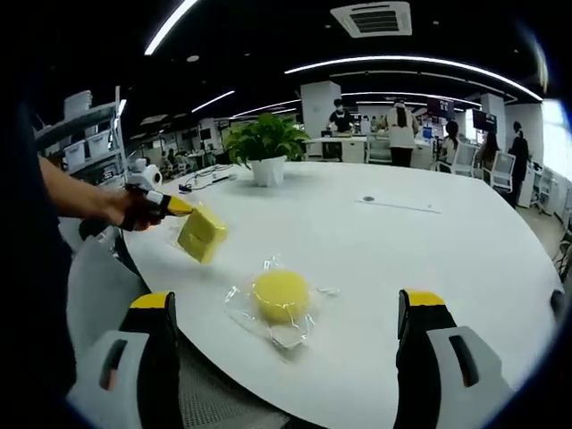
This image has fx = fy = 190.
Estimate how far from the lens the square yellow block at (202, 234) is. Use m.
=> About 0.305 m
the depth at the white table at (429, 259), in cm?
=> About 28.2 cm
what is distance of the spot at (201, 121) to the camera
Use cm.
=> About 524.9 cm
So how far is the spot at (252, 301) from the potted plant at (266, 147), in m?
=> About 0.624 m
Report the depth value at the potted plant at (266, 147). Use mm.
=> About 746 mm
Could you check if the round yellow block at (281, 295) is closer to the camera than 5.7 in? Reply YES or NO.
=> NO
